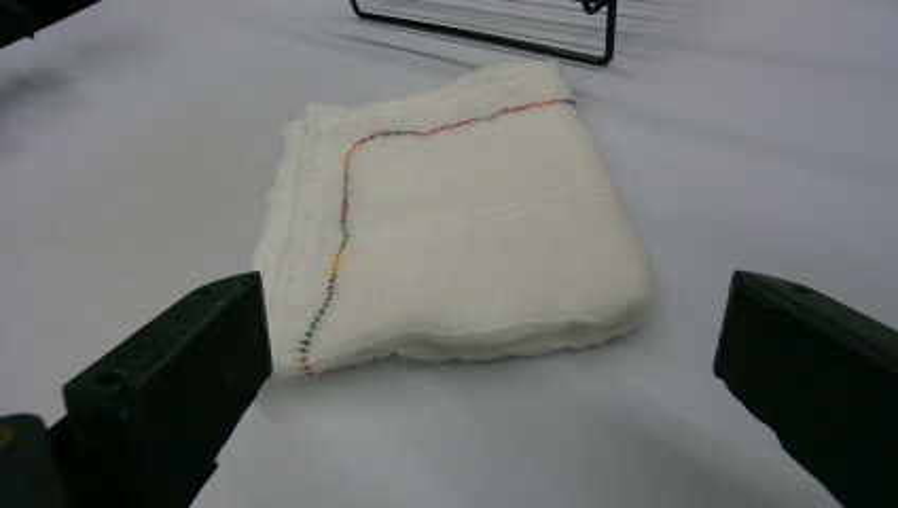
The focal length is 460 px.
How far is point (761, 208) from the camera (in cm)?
15.9
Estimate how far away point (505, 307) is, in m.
0.15
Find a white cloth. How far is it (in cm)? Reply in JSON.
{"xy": [477, 265], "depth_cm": 17.0}
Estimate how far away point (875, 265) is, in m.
0.14
